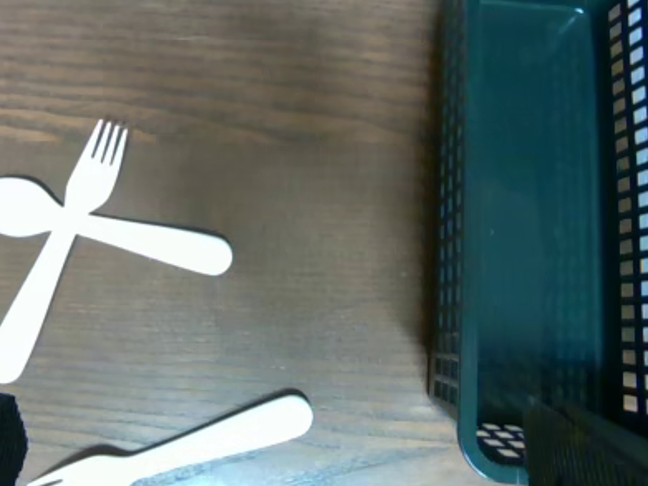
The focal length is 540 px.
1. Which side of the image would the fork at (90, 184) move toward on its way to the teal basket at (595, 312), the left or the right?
right
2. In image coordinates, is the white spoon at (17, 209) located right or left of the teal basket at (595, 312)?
left
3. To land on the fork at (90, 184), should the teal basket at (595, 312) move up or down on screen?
up
